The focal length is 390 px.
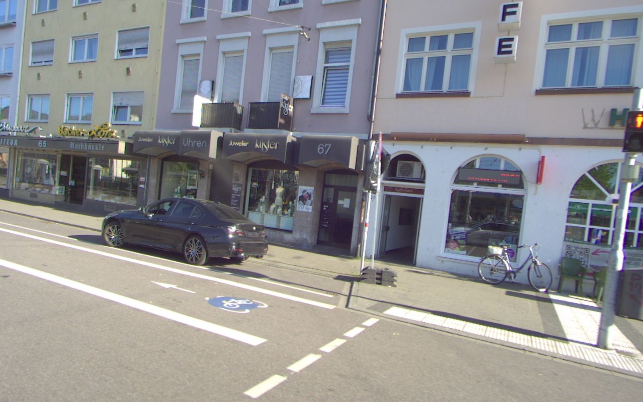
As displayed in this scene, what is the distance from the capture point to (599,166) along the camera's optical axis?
1034 centimetres

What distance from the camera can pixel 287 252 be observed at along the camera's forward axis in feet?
41.0

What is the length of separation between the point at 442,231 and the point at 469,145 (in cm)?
254

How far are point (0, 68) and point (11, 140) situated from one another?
6455mm

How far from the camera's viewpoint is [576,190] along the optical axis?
1312 centimetres

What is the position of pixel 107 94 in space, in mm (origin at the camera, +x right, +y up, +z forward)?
(-10168, 4868, 18612)

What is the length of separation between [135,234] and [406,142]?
26.9ft

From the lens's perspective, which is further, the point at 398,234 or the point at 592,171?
the point at 398,234

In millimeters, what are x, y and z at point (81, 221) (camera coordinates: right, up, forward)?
(-9485, -772, 15298)

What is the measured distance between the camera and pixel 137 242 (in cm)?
956

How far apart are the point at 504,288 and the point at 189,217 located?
309 inches

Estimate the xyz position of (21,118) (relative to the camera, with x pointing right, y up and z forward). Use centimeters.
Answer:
(-1662, 437, 2154)

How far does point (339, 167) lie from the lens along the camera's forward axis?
13309mm

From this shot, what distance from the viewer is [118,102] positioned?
1838 centimetres

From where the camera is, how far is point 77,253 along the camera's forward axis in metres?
8.52

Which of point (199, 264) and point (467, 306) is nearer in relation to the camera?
point (467, 306)

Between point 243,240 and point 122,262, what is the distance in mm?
2573

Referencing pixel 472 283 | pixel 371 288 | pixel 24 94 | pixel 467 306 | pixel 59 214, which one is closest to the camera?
pixel 467 306

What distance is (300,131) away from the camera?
1406 cm

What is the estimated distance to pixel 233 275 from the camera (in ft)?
26.8

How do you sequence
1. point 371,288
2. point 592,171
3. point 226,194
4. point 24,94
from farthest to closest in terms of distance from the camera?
point 24,94 → point 226,194 → point 592,171 → point 371,288

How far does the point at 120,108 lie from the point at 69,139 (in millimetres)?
3543

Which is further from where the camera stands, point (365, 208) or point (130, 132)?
point (130, 132)
